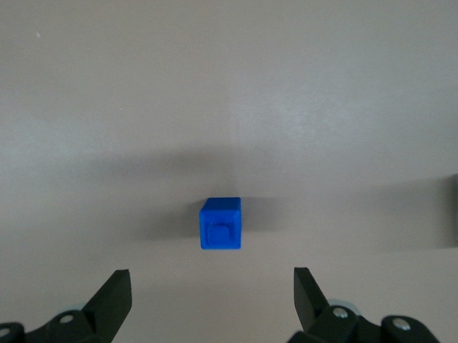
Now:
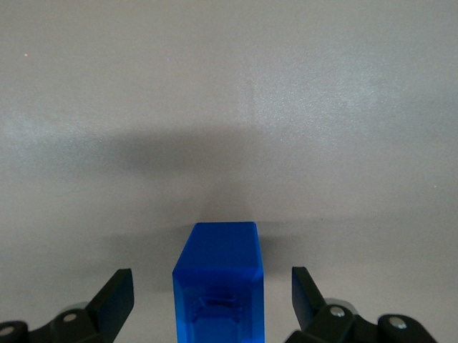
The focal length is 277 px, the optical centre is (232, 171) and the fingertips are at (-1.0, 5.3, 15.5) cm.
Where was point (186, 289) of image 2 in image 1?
[205, 219]
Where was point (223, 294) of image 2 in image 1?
[222, 222]
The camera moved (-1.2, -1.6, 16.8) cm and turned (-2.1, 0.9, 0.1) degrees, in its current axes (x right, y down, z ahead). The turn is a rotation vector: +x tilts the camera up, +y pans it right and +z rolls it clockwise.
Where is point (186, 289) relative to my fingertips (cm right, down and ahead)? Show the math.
Match in image 1: (205, 219)
Lens distortion: small
Without the rotation = (205, 219) rotated by (2.1, -0.9, -0.1) degrees = (201, 209)
Parallax in y = 209 - 289 = -80 px
Pixels from centre = 209 - 171 = 38 px
Depth = (focal length * move down - pixels from centre * move ahead) / parallax = (277 * (-1.6) - 38 * 16.8) / (-80) = (-443.2 - 638.4) / (-80) = -1081.6 / (-80) = 13.5 cm
Right of the camera = (x - centre x) * depth / focal length = (186 - 232) * 13.5 / 277 = -2.2 cm
Down from the camera = (y - centre y) * depth / focal length = (289 - 171) * 13.5 / 277 = 5.8 cm
From the fingertips = (right, down, depth) - fingertips = (-2.2, 5.8, 13.5) - (-1.0, 5.3, 15.5) = (-1.2, 0.5, -2.0) cm
Between the fingers? yes
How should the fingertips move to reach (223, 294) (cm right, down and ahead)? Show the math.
Match in image 1: (222, 222)
Lens distortion: small
Without the rotation = (222, 222) rotated by (2.1, -0.9, -0.1) degrees = (218, 212)
Parallax in y = 212 - 294 = -82 px
Pixels from centre = 212 - 171 = 41 px
Depth = (focal length * move down - pixels from centre * move ahead) / parallax = (277 * (-1.6) - 41 * 16.8) / (-82) = (-443.2 - 688.8) / (-82) = -1132 / (-82) = 13.8 cm
Right of the camera = (x - centre x) * depth / focal length = (223 - 232) * 13.8 / 277 = -0.4 cm
Down from the camera = (y - centre y) * depth / focal length = (294 - 171) * 13.8 / 277 = 6.1 cm
From the fingertips = (right, down, depth) - fingertips = (-0.4, 6.1, 13.8) - (-1.0, 5.3, 15.5) = (0.6, 0.8, -1.7) cm
Between the fingers? yes
